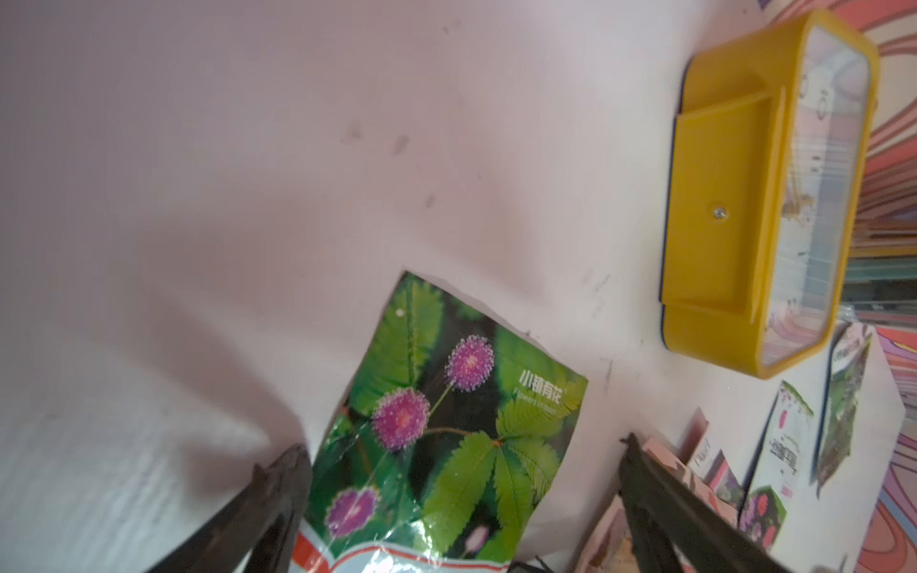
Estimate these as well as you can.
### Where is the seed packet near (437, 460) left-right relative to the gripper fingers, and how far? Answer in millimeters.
left by 8 mm

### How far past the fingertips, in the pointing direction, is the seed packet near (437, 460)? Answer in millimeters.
around 15 mm

